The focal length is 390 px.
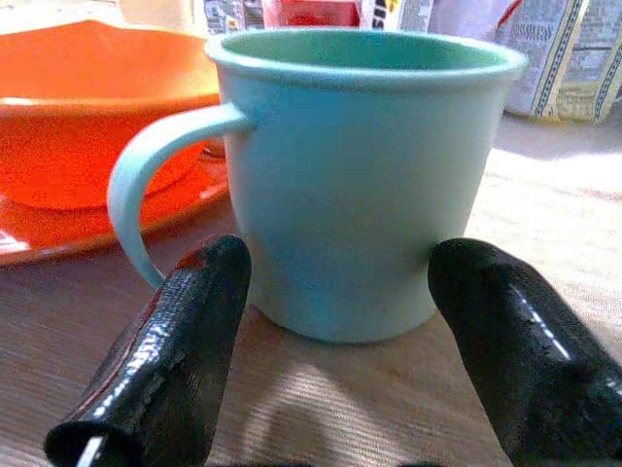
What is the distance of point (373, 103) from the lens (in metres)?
0.076

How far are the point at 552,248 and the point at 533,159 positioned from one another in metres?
0.107

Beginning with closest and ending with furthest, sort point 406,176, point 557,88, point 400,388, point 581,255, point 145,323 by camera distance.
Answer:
point 145,323 → point 406,176 → point 400,388 → point 581,255 → point 557,88

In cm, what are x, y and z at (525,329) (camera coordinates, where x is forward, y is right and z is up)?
(6.4, 3.5, -1.7)

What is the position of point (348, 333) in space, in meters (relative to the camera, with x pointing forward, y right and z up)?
(0.116, 0.011, -0.031)

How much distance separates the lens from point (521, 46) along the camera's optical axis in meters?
0.295

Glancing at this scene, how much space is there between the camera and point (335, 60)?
14.0 centimetres

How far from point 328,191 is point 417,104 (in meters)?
0.026

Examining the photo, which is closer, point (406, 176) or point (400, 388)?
point (406, 176)

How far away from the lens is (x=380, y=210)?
91 millimetres

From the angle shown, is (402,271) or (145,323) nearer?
(145,323)

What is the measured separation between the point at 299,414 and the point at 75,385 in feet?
0.198

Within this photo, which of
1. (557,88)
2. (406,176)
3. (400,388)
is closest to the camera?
(406,176)

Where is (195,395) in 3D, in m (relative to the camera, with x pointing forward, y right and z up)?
(0.063, -0.018, -0.027)

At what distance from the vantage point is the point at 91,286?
0.135 meters

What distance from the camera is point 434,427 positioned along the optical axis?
0.322 feet

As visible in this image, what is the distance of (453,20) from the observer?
0.937 feet

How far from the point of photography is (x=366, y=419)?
9.9 centimetres

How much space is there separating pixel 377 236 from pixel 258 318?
0.174 feet

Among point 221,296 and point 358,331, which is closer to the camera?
point 221,296

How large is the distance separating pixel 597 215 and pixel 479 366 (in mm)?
155

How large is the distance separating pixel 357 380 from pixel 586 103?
31.2 cm

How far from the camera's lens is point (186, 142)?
0.080 metres
